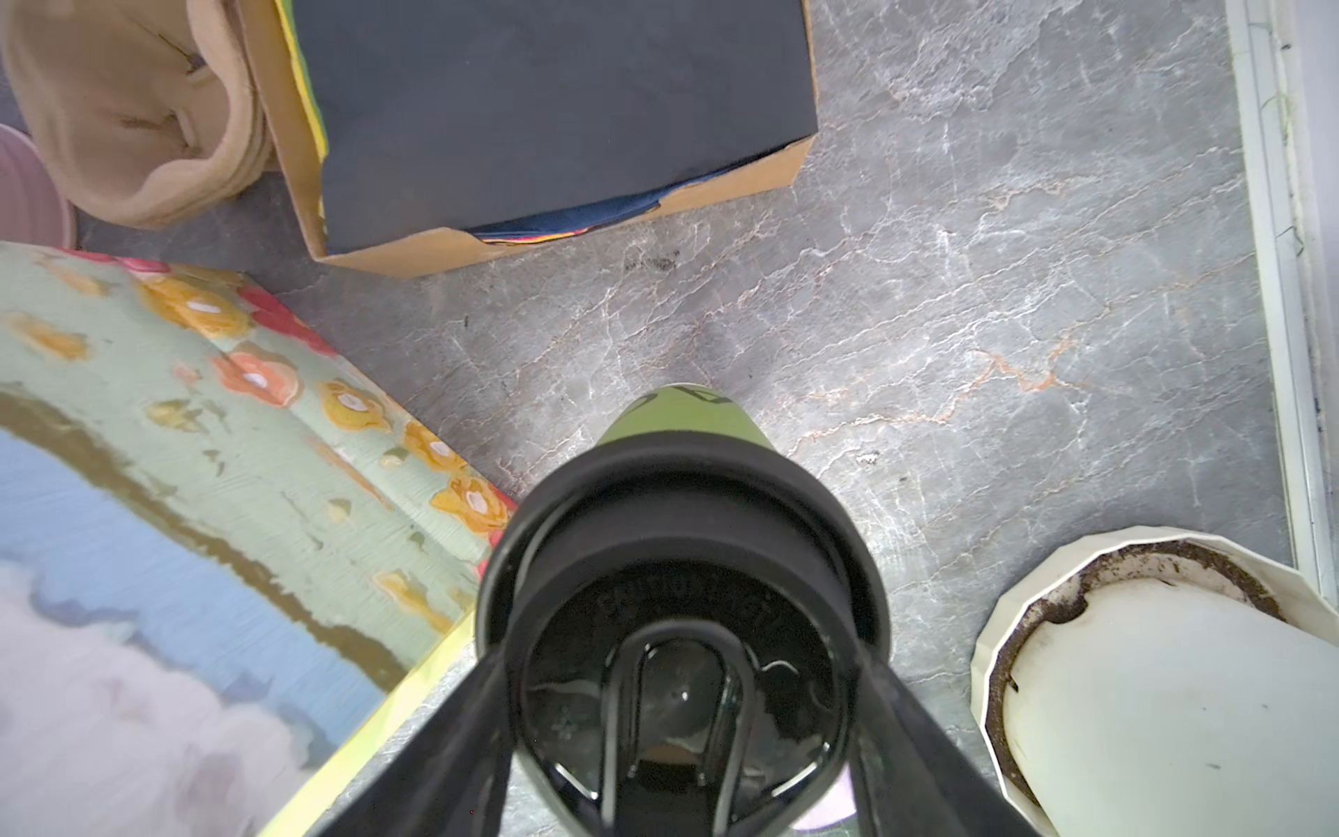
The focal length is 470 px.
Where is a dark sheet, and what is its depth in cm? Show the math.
Position in the image: (499, 109)
Endpoints: (324, 125), (808, 52)
Size in the image = sqrt((808 - 324)^2 + (125 - 52)^2) = 489 px
Physical size: about 19.2 cm
Depth = focal length * physical size / size in the image = 470 * 19.2 / 489 = 18.5 cm
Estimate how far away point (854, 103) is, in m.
0.22
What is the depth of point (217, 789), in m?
0.10
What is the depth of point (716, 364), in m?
0.24
